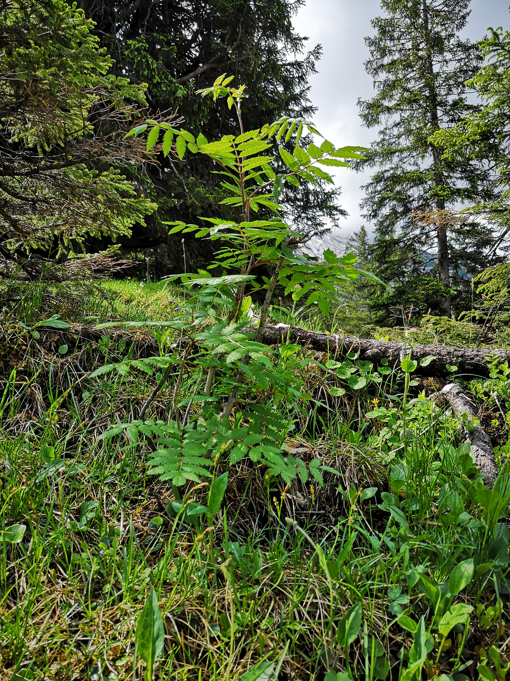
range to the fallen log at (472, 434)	1.522m.
